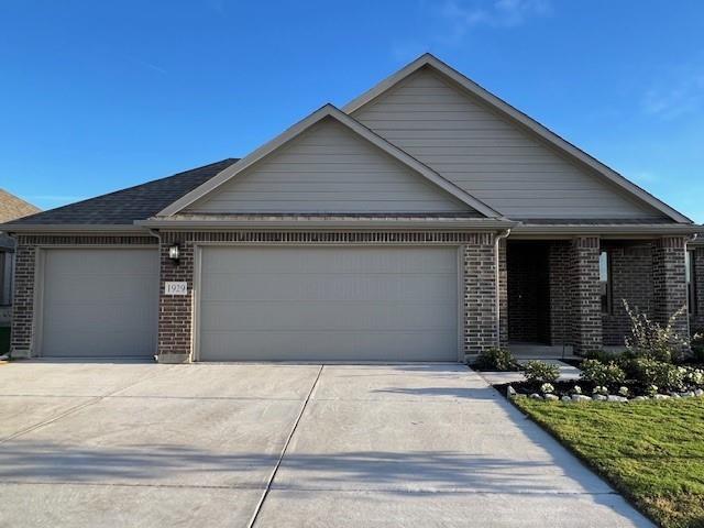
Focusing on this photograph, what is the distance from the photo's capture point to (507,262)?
1376 cm

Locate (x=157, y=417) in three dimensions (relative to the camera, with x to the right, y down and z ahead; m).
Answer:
(-2.22, 1.76, 6.09)

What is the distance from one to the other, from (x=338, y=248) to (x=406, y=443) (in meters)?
5.75

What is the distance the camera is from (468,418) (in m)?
6.16

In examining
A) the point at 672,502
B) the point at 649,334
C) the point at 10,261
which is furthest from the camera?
the point at 10,261

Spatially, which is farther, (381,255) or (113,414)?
(381,255)

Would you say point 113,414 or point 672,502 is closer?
point 672,502

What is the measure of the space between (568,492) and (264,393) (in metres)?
4.47

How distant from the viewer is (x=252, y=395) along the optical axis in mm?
7316

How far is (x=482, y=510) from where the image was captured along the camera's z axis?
3.71 meters

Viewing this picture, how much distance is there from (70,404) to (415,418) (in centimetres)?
432

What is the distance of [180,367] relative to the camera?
9.64 meters

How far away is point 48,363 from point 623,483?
994 centimetres

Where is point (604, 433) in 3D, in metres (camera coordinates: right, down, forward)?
(2.57, 1.73, 5.40)

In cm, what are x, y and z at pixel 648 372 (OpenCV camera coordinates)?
(429, 157, 769)

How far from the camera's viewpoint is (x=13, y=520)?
3500 mm

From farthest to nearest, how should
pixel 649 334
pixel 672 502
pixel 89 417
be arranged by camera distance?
pixel 649 334 > pixel 89 417 > pixel 672 502

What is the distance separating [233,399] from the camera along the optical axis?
703 centimetres

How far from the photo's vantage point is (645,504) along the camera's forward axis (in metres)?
3.72

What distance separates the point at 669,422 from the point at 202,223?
805cm

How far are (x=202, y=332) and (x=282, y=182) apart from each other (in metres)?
3.35

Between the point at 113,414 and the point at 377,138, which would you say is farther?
the point at 377,138

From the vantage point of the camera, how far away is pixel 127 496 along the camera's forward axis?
12.8 feet
